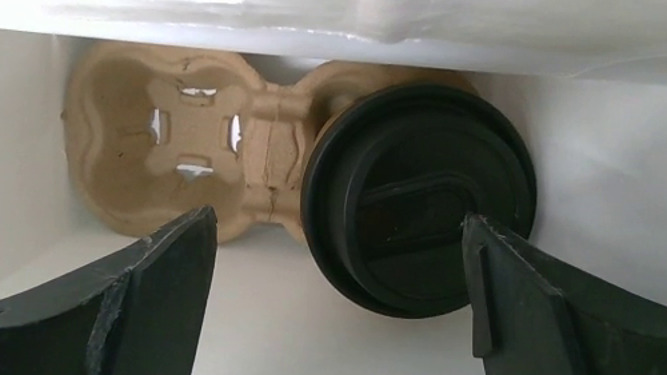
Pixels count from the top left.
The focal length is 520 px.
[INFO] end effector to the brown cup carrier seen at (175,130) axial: 5.1 in
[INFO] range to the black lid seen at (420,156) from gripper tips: 1.9 in
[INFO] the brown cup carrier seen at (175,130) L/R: Left
